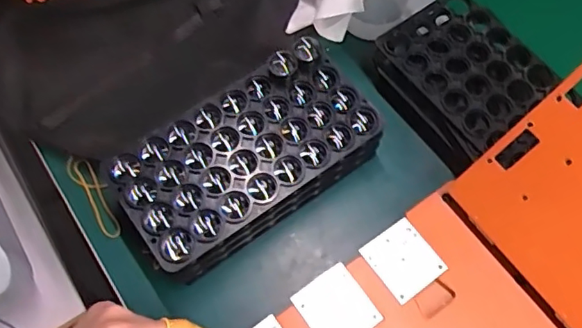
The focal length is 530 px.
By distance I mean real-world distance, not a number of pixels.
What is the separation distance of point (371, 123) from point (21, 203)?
496mm

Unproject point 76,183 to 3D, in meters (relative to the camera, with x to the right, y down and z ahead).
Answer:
(-0.176, 0.016, 0.436)

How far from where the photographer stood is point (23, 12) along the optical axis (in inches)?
18.13

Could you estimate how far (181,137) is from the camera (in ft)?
1.30

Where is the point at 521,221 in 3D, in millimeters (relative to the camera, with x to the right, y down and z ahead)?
(158, 39, 365)

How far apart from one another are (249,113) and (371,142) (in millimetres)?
95

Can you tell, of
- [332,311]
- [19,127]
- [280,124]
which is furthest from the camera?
[19,127]

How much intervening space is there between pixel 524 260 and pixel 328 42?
0.820 feet

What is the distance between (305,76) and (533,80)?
187 mm

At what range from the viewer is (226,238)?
37.0 cm

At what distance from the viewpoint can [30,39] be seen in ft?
1.52

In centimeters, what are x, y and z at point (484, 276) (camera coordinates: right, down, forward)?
(13.7, 7.9, 37.7)

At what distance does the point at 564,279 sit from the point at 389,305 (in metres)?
0.12

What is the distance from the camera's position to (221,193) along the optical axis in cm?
38.0

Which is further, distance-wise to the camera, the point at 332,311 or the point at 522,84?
the point at 522,84

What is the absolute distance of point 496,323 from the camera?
1.195ft

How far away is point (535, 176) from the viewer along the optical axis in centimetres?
35.3

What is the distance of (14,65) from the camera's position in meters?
0.46

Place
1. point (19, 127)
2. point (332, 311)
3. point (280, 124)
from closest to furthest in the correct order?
point (332, 311) → point (280, 124) → point (19, 127)

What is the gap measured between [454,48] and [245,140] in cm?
19.3

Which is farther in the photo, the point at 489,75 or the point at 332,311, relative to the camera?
the point at 489,75

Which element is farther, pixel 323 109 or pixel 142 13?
pixel 142 13

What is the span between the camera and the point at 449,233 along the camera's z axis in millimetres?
389
